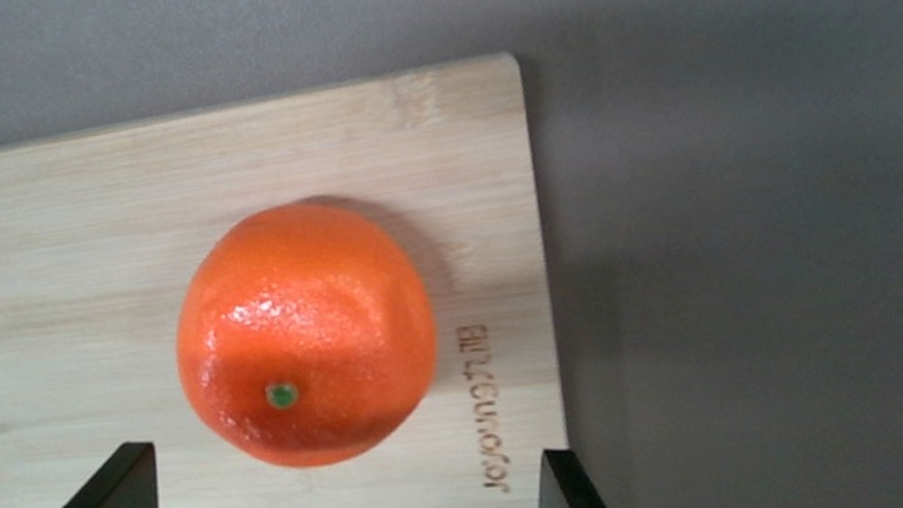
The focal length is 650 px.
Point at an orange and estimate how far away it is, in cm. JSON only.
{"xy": [308, 340], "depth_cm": 16.6}
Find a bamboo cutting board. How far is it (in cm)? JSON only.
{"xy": [21, 273], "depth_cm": 23.8}
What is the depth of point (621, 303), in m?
0.224
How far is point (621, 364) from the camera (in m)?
0.232
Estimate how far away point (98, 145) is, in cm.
21.9
